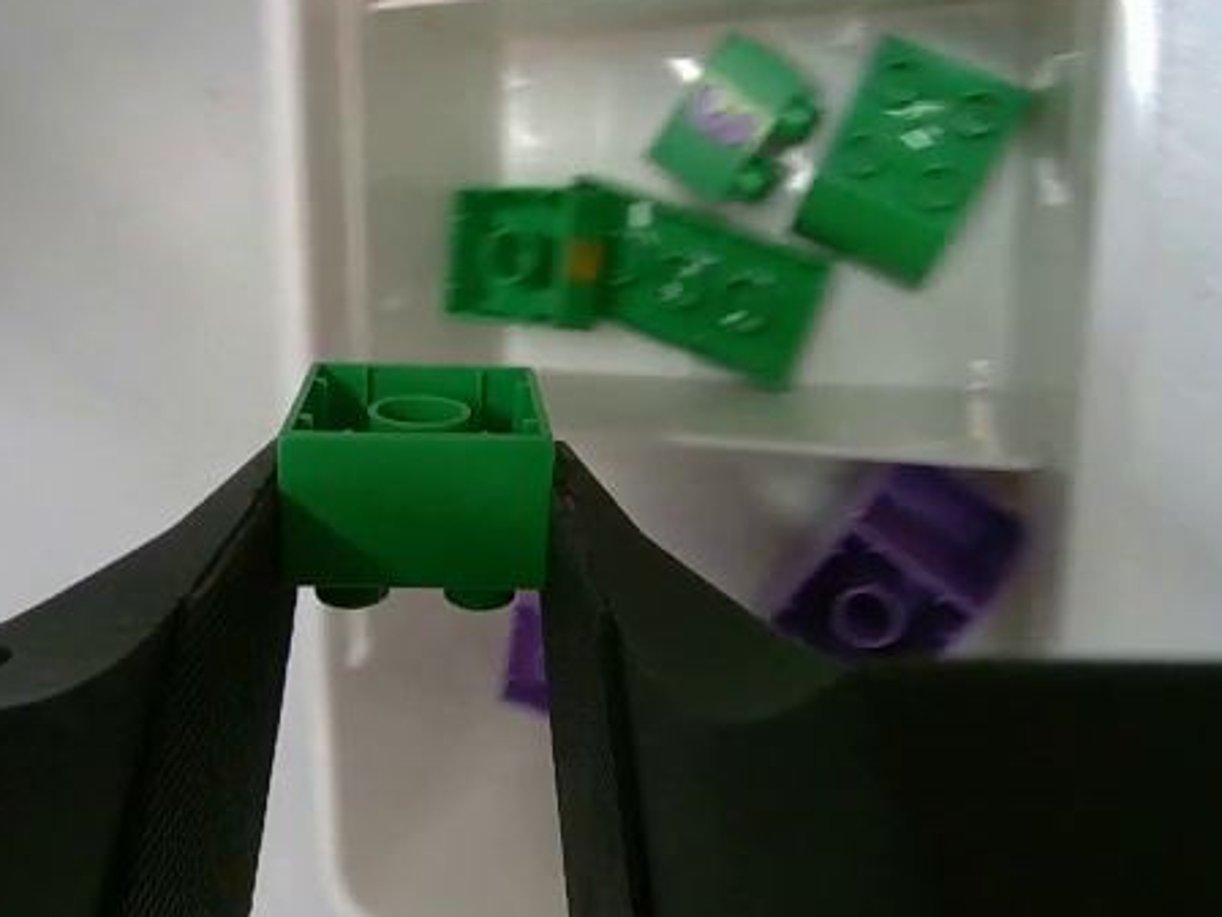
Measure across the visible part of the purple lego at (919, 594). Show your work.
Physical size ≈ 3.1 cm
Endpoints: (846, 525), (961, 633)
Size in the image = √((961 − 846)² + (633 − 525)²) = 158 px
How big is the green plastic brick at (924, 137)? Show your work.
Physical size ≈ 4.4 cm
Endpoints: (865, 262), (960, 63)
Size in the image = √((960 − 865)² + (262 − 63)²) = 221 px
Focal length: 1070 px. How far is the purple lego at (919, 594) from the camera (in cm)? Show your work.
Distance = focal length × physical size / size in the image = 1070 × 3.1 / 158 = 21.0 cm
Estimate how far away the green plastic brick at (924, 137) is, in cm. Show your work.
Distance = focal length × physical size / size in the image = 1070 × 4.4 / 221 = 21.3 cm
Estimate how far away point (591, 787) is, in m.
0.084
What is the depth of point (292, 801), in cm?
34.7
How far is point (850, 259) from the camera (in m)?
0.238
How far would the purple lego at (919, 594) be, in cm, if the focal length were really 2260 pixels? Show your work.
Distance = focal length × physical size / size in the image = 2260 × 3.1 / 158 = 44.3 cm
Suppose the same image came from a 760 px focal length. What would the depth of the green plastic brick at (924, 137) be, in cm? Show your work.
Distance = focal length × physical size / size in the image = 760 × 4.4 / 221 = 15.1 cm
